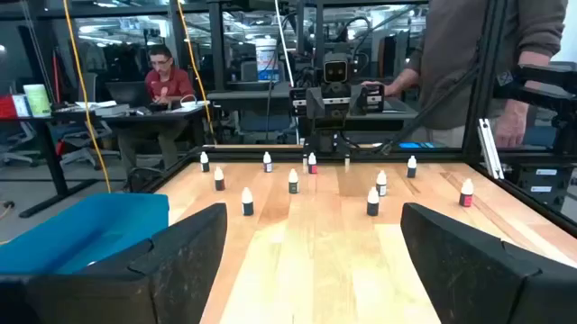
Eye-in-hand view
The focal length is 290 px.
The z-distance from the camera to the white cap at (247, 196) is 504 mm.
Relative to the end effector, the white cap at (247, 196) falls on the left.
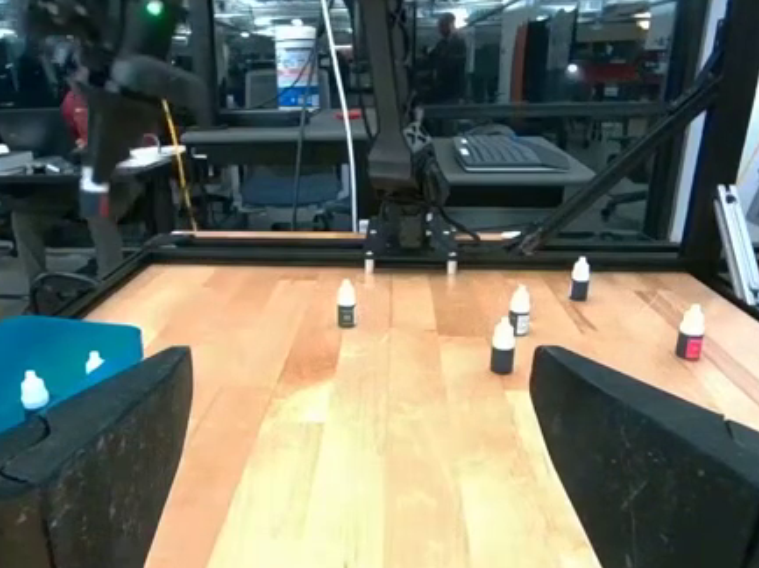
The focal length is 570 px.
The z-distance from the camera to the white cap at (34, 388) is 409 mm.
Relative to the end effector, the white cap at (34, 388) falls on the left.
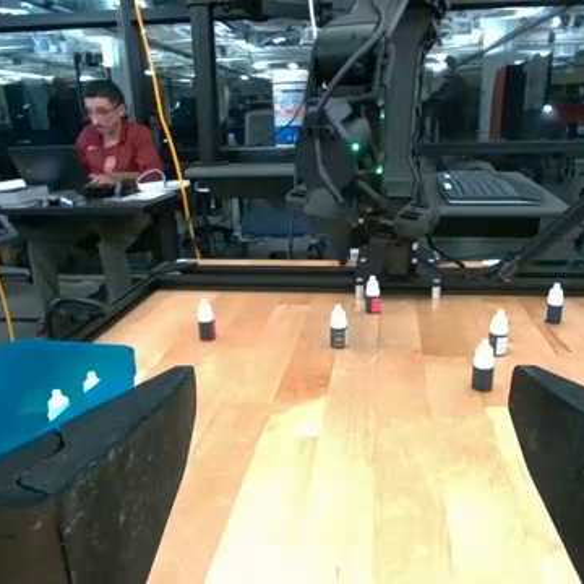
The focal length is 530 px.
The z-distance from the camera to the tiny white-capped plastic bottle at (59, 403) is 412 mm.
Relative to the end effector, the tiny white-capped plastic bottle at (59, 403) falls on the left.
